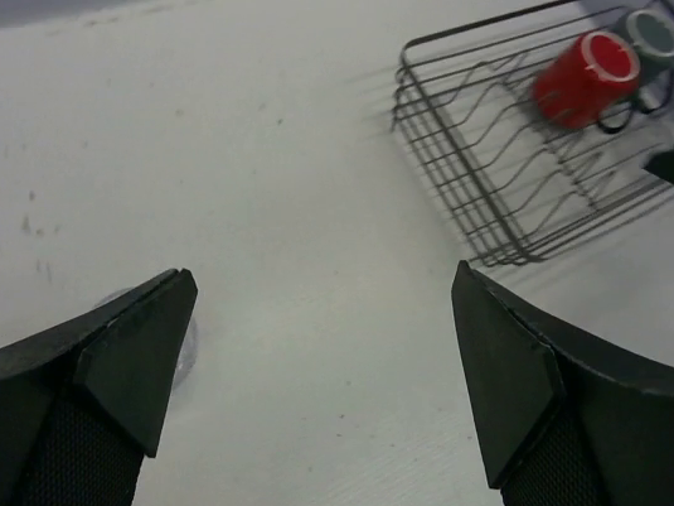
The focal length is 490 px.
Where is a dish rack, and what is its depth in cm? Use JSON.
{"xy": [528, 189], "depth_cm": 58.4}
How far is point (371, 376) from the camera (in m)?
0.46
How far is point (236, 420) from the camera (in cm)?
42.1
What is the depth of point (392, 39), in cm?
63.4
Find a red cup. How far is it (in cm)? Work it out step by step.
Pixel: (595, 73)
Opposite edges: (565, 51), (607, 106)
Size in pixels = sqrt((607 - 565)**2 + (106 - 51)**2) = 69 px
True size ~ 8.1 cm
Depth = focal length * true size / size in pixels = 490 * 8.1 / 69 = 57.5 cm
